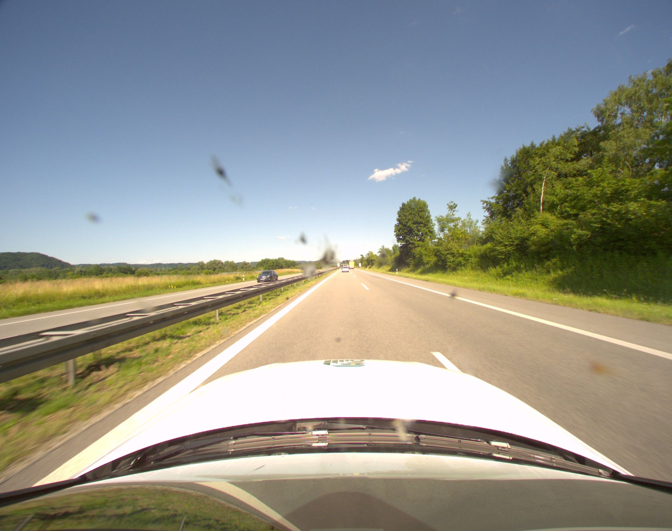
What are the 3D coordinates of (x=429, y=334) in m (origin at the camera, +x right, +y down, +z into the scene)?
(1.95, 1.52, 5.53)

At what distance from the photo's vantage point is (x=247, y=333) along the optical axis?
18.7ft

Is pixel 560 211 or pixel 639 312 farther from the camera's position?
pixel 560 211

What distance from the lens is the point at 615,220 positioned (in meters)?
12.2

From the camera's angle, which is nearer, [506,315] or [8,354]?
[8,354]

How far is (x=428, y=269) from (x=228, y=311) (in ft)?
104

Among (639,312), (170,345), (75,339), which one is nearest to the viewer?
(75,339)

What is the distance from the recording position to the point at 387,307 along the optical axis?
9.07m

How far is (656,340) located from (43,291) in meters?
29.1

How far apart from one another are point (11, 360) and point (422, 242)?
46.4 m

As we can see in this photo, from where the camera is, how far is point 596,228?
1308 centimetres

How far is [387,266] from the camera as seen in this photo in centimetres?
7126

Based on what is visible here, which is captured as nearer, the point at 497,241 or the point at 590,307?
the point at 590,307

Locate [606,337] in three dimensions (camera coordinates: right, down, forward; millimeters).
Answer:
(5348, 1454, 5069)

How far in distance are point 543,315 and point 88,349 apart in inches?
390

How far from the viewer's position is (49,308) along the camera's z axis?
13.3 m

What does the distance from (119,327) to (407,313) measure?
266 inches

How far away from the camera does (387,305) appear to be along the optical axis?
370 inches

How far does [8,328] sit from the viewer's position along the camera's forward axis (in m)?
8.40

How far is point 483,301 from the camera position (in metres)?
10.1

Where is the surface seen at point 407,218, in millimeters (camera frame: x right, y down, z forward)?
(11786, -8025, 44576)

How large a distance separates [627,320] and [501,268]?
1393cm

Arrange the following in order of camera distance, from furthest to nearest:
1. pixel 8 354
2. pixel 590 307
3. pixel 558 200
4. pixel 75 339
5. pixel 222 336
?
pixel 558 200, pixel 590 307, pixel 222 336, pixel 75 339, pixel 8 354
